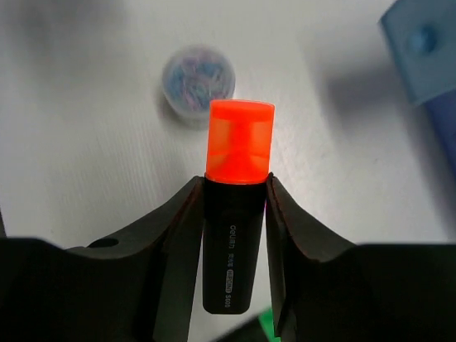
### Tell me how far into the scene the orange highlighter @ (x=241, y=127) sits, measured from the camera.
Close to 13.0 cm.

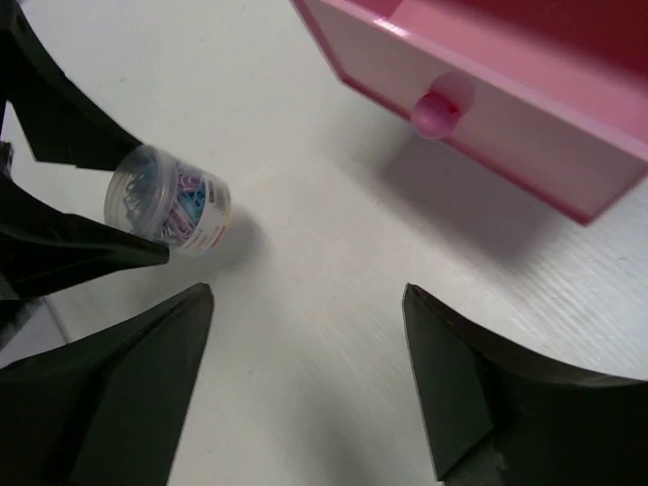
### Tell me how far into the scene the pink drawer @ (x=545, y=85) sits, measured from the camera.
Close to 18.7 cm.

